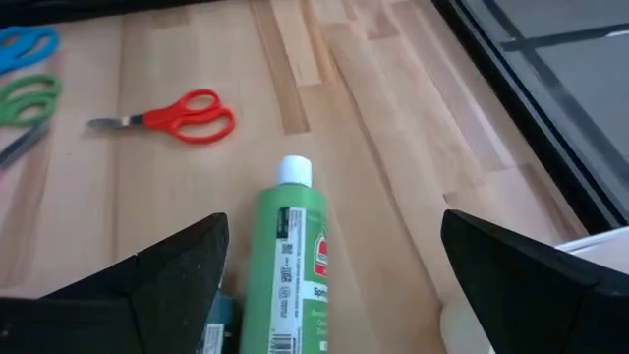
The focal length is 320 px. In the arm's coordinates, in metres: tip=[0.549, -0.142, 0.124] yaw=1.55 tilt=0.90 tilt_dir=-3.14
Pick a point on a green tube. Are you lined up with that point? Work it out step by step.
Green tube: at (288, 267)
Where the gripper would land if lowered straight down: (334, 301)
Gap right in the image ≈ -0.027 m
Gap up in the image ≈ 0.009 m
Image right, in the arm's axes = (cos(yaw), sin(yaw)) = (cos(1.55), sin(1.55)) = (0.021, 1.000)
Image up, in the arm's axes = (-sin(yaw), cos(yaw)) = (-1.000, 0.021)
Move = gap right × image right + gap up × image up = -0.027 × (0.021, 1.000) + 0.009 × (-1.000, 0.021) = (-0.010, -0.027) m
New position = tip + move = (0.549, -0.142) + (-0.010, -0.027) = (0.539, -0.169) m
Distance to move = √((-0.010)² + (-0.027)²) = 0.029 m
Lined up (within 0.02 m)? 0.029 ≥ 0.02, so no
